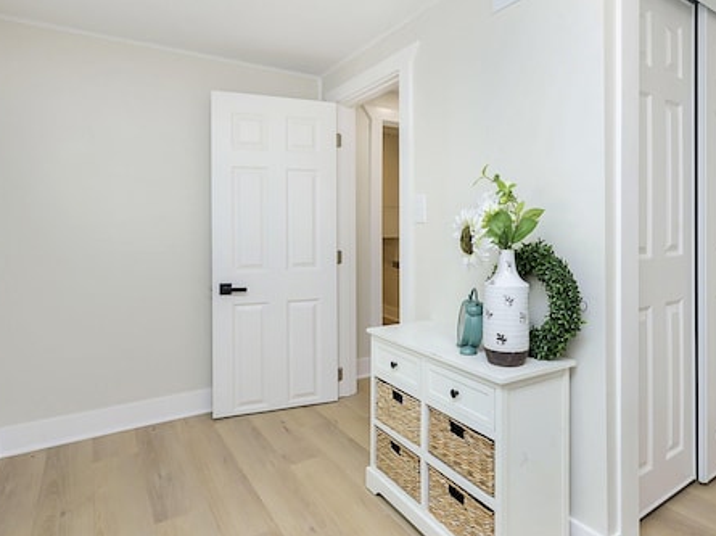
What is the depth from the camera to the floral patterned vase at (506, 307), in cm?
161.4
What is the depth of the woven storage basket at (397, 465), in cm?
201.4
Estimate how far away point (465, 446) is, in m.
1.67
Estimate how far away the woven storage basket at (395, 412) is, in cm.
202.1
